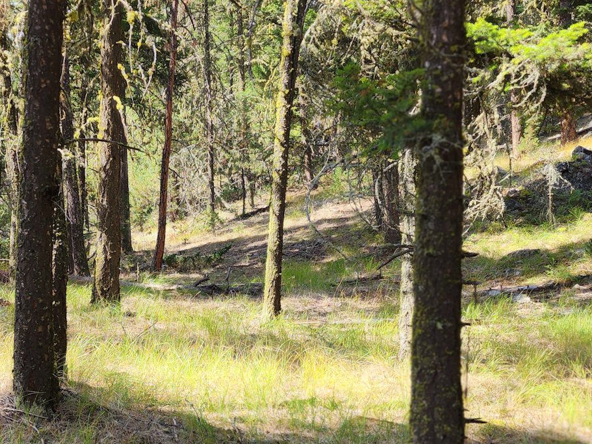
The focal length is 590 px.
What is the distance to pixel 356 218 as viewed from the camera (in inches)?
963

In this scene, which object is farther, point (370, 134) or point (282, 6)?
point (282, 6)

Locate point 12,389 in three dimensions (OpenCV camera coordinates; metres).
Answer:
(-2.94, 1.74, 5.69)

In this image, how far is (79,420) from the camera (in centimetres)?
534

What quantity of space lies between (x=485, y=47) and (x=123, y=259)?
606 inches

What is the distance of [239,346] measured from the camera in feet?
28.3

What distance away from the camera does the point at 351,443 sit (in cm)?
550

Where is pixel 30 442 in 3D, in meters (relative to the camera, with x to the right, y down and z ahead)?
(-2.28, 1.90, 4.74)

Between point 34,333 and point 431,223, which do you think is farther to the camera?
point 34,333

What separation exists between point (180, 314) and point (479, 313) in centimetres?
566

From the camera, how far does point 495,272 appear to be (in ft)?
53.2

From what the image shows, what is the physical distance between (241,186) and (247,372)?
88.8ft

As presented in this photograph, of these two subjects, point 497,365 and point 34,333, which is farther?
point 497,365

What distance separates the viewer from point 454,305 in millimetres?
4200

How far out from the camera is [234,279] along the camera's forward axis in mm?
17506

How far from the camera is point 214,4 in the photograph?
2541cm

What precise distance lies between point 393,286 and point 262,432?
9907 mm

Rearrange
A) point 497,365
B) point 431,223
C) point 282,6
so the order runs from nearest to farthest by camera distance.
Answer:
1. point 431,223
2. point 497,365
3. point 282,6

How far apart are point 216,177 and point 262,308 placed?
24.4 meters

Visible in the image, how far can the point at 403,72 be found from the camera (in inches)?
241

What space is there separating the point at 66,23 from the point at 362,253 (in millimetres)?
12062

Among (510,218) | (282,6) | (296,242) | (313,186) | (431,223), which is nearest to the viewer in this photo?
(431,223)

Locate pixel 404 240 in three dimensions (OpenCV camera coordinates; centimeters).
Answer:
(137, 25, 837)
